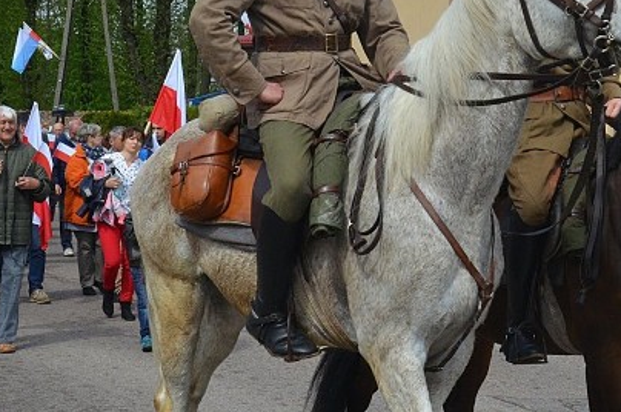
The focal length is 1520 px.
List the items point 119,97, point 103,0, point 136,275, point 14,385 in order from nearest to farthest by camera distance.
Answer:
point 14,385
point 136,275
point 103,0
point 119,97

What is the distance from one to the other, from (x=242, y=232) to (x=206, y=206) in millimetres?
185

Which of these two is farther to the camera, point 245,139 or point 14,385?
point 14,385

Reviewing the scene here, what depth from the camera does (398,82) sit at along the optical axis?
222 inches

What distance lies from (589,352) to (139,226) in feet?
7.06

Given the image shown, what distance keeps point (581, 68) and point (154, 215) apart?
8.40 feet

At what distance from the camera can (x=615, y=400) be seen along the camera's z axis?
6256 millimetres

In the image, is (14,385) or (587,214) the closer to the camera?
(587,214)

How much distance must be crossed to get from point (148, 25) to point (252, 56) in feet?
160

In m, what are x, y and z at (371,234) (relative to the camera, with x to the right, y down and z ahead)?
(0.22, 0.10, 5.53)

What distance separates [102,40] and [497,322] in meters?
51.9

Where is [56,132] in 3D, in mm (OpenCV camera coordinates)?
(-3902, -1130, 23830)

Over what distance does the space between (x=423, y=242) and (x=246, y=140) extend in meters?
1.27

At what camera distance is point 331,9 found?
618cm

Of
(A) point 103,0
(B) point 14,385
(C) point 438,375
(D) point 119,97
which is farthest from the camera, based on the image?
(D) point 119,97

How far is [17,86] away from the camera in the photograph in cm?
5990

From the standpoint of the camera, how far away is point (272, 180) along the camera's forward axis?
5837 mm

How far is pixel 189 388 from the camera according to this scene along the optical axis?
6883 mm

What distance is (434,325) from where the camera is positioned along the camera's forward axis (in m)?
5.41

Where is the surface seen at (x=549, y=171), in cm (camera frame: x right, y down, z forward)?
(106, -15, 673)

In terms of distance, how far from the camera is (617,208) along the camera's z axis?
6.51 metres

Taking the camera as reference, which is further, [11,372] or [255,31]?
[11,372]

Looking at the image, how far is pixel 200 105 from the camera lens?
657 cm
